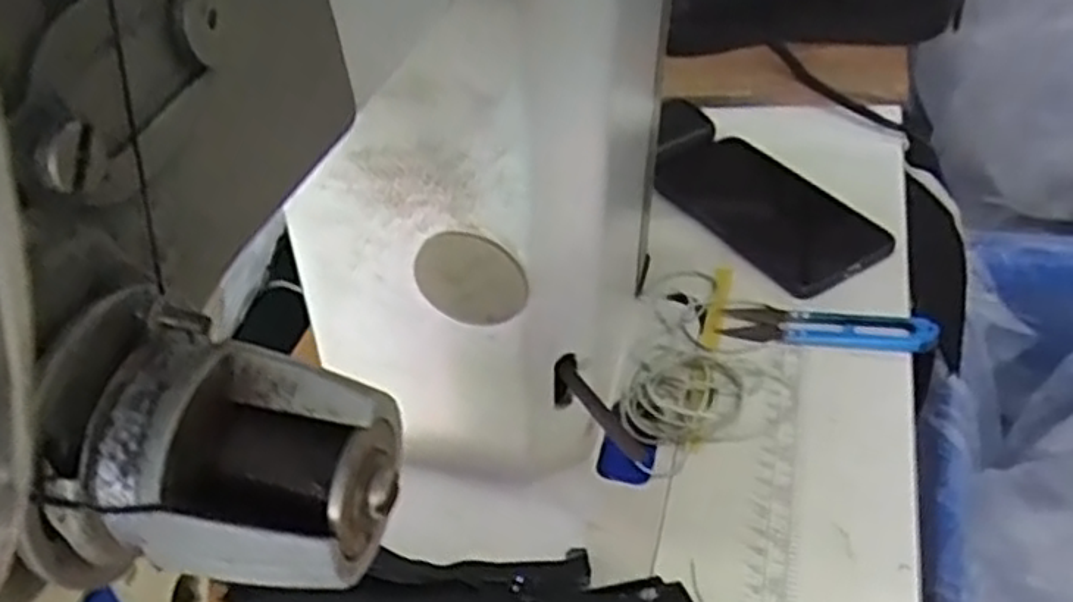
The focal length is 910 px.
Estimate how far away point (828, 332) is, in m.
0.51
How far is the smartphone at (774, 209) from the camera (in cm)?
60.4
